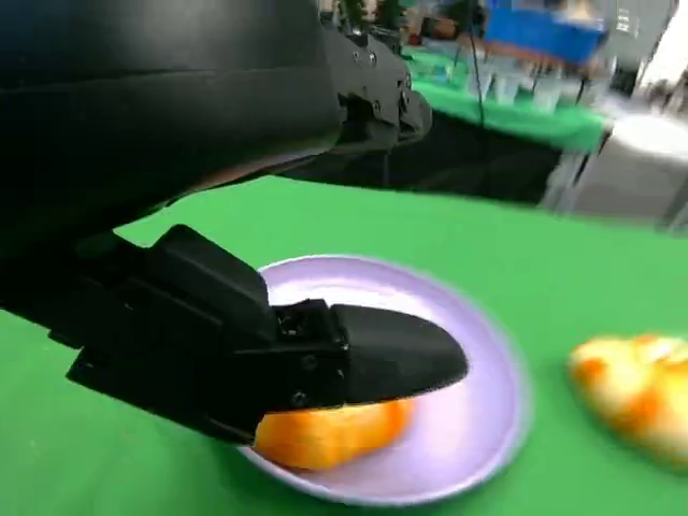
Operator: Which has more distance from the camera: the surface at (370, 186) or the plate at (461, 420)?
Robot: The surface at (370, 186), by depth.
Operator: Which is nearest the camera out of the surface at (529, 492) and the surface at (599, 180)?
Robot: The surface at (529, 492) is nearer the lens.
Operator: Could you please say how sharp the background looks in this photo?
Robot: It looks blurry and out of focus.
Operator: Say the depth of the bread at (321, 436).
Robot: That's 20cm.
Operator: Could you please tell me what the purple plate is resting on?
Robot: The purple plate is resting on a bright green surface.
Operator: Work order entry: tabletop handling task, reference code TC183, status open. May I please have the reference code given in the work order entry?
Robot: TC183
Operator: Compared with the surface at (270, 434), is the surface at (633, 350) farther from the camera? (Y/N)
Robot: Y
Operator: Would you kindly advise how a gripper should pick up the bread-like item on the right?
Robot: Close the fingers gently around its sides so that it isn't squashed.
